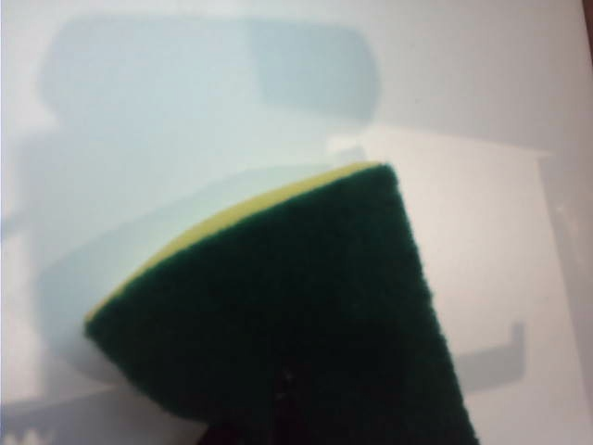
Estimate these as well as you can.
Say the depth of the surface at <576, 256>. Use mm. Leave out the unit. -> 148
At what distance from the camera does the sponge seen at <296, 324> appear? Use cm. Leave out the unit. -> 8.4
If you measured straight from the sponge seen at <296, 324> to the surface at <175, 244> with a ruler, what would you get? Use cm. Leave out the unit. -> 3.8
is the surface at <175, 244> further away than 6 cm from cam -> yes
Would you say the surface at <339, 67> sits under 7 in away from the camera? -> yes
